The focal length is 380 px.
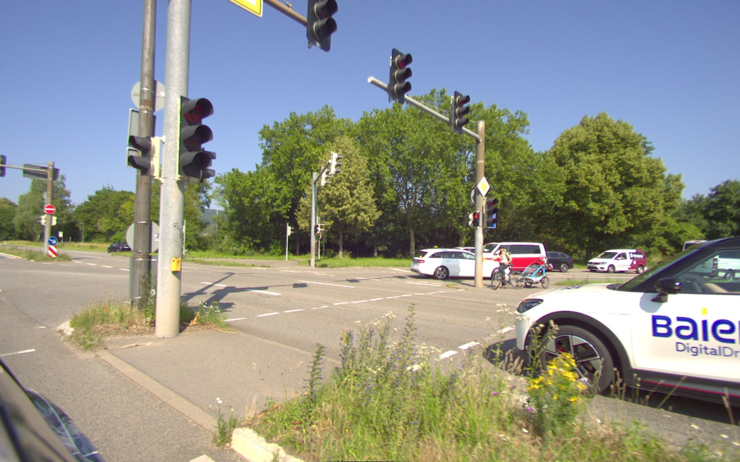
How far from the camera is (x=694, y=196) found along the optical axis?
57727mm

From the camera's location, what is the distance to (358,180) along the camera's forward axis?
30.1m

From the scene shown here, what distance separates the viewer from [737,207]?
53.0 metres

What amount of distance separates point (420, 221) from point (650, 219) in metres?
24.5

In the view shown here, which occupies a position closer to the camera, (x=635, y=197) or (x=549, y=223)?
(x=635, y=197)

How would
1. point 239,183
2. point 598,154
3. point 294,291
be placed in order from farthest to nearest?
point 239,183 > point 598,154 > point 294,291

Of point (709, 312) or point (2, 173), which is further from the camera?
point (2, 173)

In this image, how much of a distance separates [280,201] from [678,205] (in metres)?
39.7

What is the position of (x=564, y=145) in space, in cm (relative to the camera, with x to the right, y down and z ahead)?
(2079, -853, 4000)

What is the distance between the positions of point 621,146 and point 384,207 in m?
23.9

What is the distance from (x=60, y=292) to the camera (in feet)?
35.7

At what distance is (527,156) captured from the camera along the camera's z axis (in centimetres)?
3817

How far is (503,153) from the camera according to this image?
130 ft

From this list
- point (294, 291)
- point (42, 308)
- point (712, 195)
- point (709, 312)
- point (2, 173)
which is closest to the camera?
point (709, 312)

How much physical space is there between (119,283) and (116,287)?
1.38 m

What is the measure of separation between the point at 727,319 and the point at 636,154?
41.3 meters

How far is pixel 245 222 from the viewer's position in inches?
1836

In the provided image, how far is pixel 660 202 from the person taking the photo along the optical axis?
34.1m

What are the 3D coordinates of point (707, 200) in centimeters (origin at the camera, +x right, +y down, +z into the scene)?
(5070, -421, 5686)

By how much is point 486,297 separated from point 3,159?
31.0m

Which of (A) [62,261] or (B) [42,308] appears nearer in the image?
(B) [42,308]

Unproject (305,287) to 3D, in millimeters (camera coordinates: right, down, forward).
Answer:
(-2131, 2019, 13795)

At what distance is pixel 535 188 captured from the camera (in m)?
38.0
